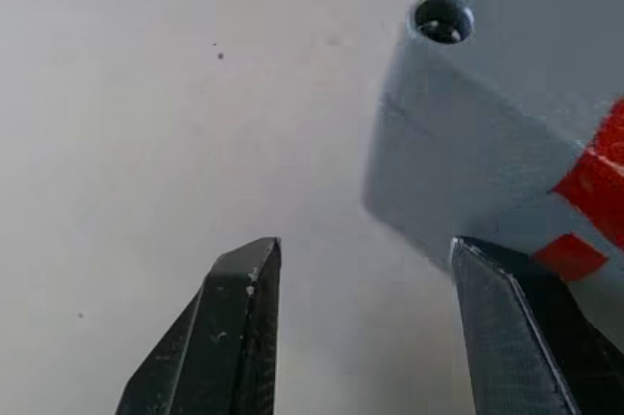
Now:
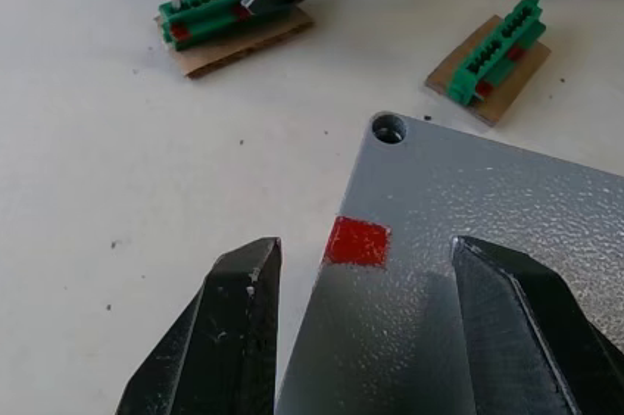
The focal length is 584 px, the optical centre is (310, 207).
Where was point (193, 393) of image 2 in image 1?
on the gripper
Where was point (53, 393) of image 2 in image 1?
[136, 129]
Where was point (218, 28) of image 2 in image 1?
out of view
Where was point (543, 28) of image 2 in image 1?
out of view
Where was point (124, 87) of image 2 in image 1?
out of view
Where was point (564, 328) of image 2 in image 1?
on the gripper
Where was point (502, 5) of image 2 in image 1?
out of view
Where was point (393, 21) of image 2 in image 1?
out of view
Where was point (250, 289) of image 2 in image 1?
on the gripper
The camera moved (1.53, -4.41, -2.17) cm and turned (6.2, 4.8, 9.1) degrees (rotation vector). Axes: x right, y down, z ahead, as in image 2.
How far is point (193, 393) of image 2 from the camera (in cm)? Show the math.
Same point in image 1: it moves with the camera, so can't triangulate
Estimated depth ≈ 6.1 cm
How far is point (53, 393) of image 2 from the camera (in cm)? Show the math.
Same point in image 1: (136, 129)
Lens distortion: small
With the camera's turn undone = (136, 129) rotated by (-6.2, -4.8, -9.1) degrees = (77, 224)
Parallax in y = 224 - 393 = -169 px
Pixels from centre = 224 - 207 = 17 px
Depth = (focal length × move down - pixels from centre × move ahead) / parallax = (584 × (-4.41) - 17 × (-2.17)) / (-169) = (-2575.44 - (-36.89)) / (-169) = -2538.55 / (-169) = 15.0 cm
